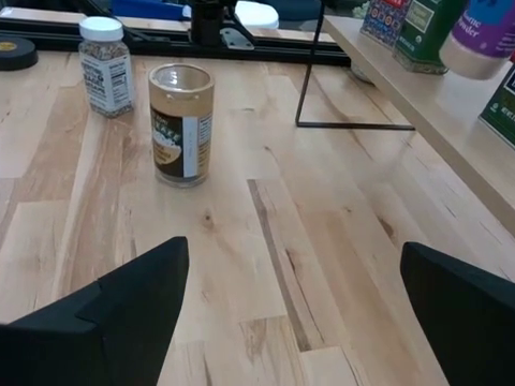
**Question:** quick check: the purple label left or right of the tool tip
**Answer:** right

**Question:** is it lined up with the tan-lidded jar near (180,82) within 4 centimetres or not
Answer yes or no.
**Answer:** no

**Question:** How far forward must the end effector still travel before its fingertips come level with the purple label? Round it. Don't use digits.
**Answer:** sixteen centimetres

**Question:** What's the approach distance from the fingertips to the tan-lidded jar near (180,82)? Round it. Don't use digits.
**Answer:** twenty-five centimetres

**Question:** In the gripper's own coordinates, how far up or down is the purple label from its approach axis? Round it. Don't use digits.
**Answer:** eight centimetres up

